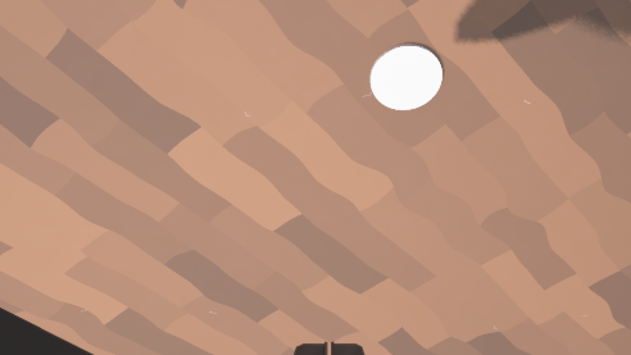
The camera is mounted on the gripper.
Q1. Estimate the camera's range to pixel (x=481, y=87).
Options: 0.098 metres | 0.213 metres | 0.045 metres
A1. 0.213 metres

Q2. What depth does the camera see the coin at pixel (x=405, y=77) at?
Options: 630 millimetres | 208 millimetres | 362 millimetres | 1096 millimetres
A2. 208 millimetres

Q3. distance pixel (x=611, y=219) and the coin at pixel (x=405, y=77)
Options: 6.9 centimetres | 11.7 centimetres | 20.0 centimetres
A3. 11.7 centimetres

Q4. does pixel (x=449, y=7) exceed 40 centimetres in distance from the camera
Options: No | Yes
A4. No

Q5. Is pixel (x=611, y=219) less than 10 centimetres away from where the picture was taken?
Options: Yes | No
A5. No

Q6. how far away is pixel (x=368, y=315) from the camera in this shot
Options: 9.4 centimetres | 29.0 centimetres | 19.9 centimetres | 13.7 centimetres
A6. 29.0 centimetres

